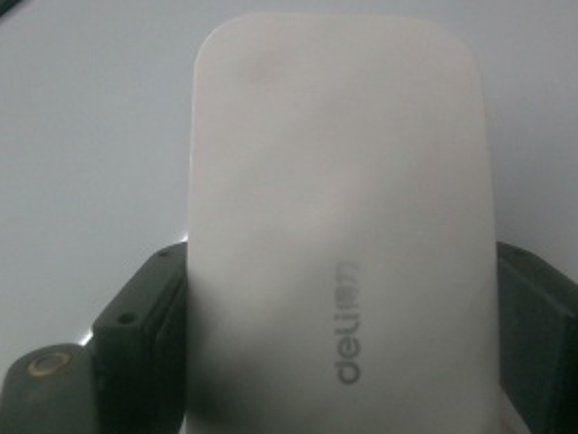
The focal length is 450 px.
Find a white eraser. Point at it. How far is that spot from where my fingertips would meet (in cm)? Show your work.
Where the fingertips would meet: pixel (333, 273), depth ≈ 11.4 cm
White eraser: pixel (345, 352), depth ≈ 8.6 cm
Ahead = object depth - fingertip depth = 8.6 - 11.4 = -2.8 cm
Right of the fingertips ≈ 0.0 cm
Down from the fingertips ≈ 1.3 cm
Straight-line distance = √(ahead² + right² + down²) = √((-2.8)² + 0.0² + 1.3²) = 3.1 cm
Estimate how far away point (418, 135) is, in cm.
9.3
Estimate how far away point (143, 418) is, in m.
0.072
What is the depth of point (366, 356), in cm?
8.6
